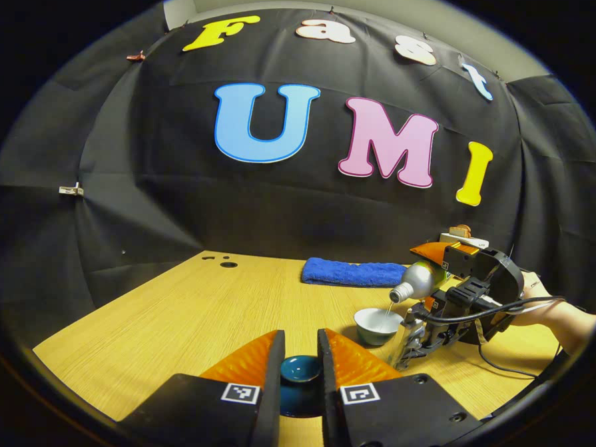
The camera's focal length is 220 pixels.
| camera-to-worktop @ (x=189, y=310) distance | 30.9 cm |
| the worktop @ (x=189, y=310) / the dark teal teacup lid @ (x=300, y=368) distance | 29.6 cm |
| distance camera to the folded blue towel @ (x=351, y=271) | 58.9 cm |
